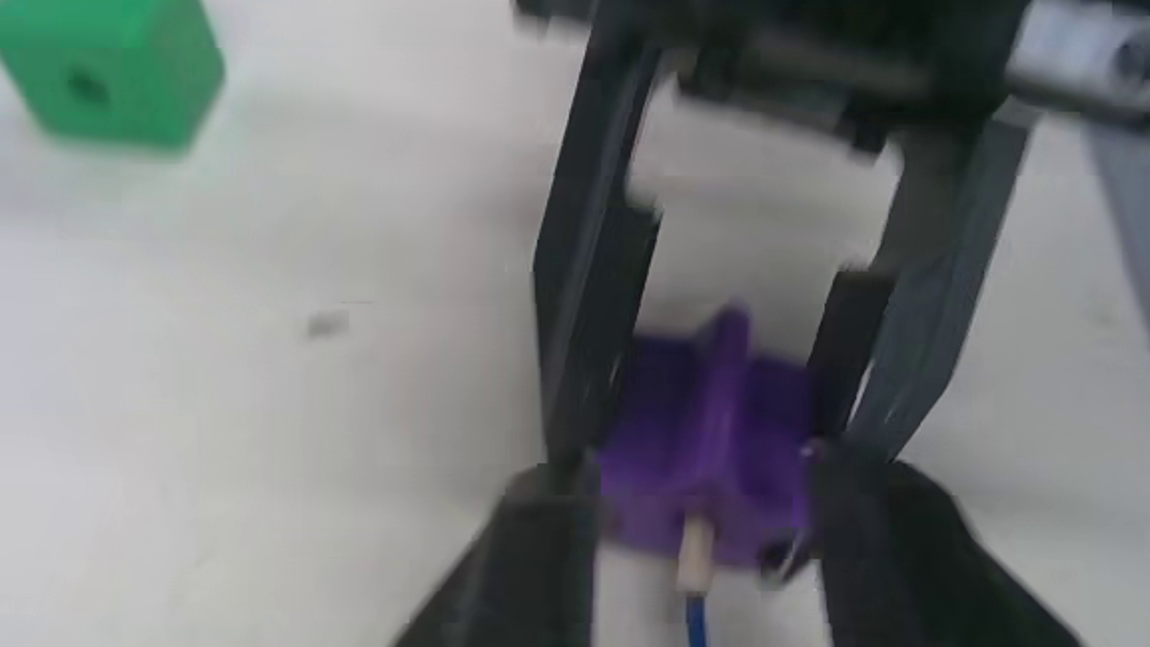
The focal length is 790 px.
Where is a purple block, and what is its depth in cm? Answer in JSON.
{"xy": [709, 434], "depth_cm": 10.6}
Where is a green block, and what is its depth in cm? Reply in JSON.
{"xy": [102, 30], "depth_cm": 14.7}
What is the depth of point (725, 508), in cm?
10.6
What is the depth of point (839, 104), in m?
0.110
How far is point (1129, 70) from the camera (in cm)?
8.5
